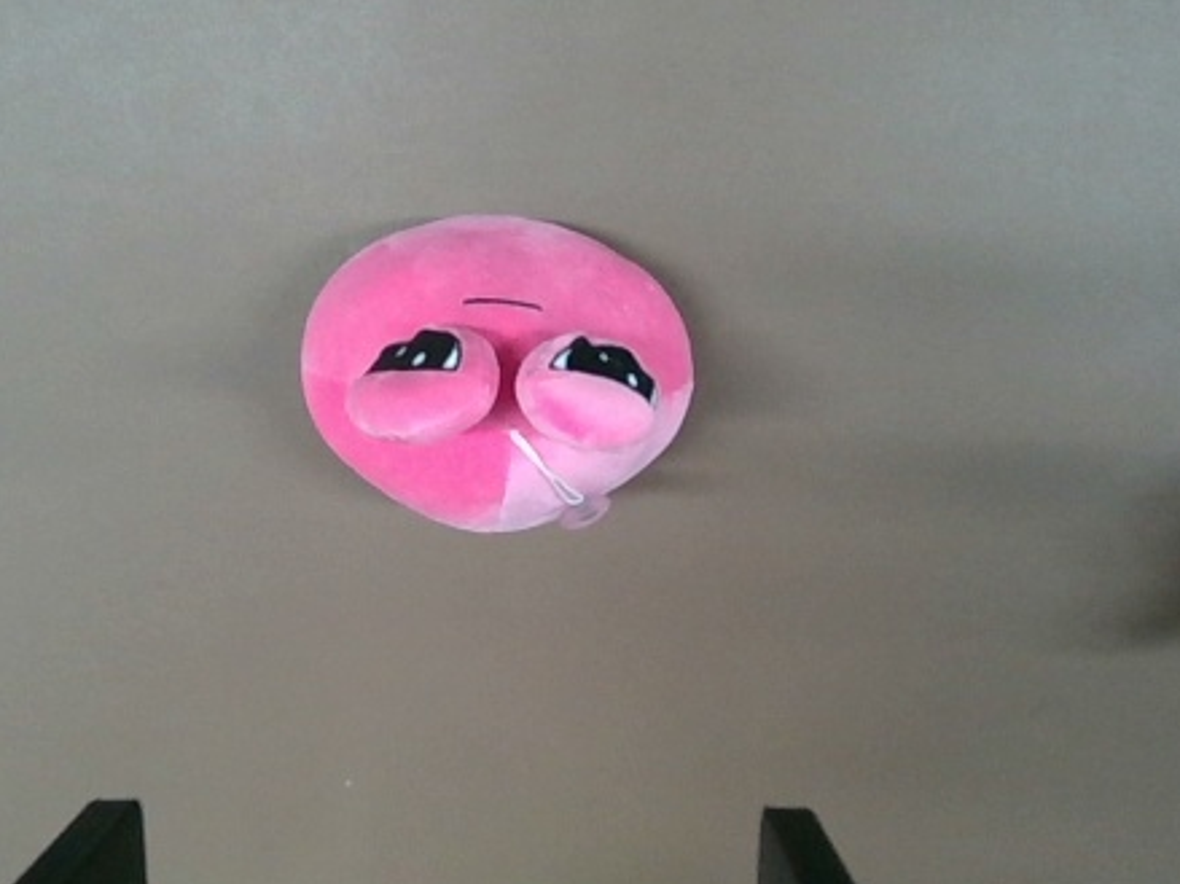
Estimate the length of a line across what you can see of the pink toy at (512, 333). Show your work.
Physical size ≈ 15.2 cm
Edges: (422, 514), (564, 230)
Apparent size = √((564 - 422)² + (514 - 230)²) = 318 px
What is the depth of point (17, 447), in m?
0.614
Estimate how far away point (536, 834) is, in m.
0.668
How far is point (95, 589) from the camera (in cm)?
63.7
